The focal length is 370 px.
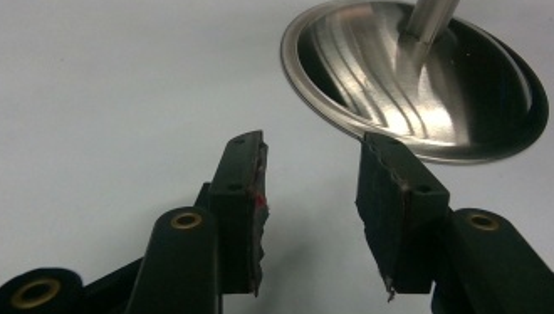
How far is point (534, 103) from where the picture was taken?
0.189m

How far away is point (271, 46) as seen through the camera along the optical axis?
208 millimetres

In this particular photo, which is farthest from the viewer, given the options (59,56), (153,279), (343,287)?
(59,56)

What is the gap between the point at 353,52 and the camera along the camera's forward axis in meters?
0.201

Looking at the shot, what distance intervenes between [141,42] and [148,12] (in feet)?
0.107

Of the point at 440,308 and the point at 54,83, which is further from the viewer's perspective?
the point at 54,83

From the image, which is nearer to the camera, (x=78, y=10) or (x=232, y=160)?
(x=232, y=160)

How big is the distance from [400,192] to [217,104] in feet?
0.387

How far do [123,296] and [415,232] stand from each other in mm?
56

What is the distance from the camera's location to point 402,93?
183 mm

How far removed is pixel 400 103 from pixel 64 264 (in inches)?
6.11

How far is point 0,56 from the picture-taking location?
181 millimetres

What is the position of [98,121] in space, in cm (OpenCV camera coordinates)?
(-7.8, -1.5, 15.9)

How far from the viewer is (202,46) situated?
0.661 feet

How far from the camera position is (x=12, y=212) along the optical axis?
0.127 m

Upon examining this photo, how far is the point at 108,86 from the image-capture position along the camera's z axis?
0.173 m

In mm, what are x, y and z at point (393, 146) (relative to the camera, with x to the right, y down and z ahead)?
(28, -2, 88)

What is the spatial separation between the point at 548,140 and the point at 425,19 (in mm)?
85

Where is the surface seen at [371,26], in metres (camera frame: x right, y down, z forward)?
(0.058, -0.080, 0.219)

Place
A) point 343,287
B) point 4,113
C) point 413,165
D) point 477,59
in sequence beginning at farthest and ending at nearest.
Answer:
point 477,59 > point 4,113 > point 343,287 > point 413,165

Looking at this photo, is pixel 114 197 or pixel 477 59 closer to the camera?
pixel 114 197

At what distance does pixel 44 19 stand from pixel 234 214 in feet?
0.658

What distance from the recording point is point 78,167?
0.142 metres
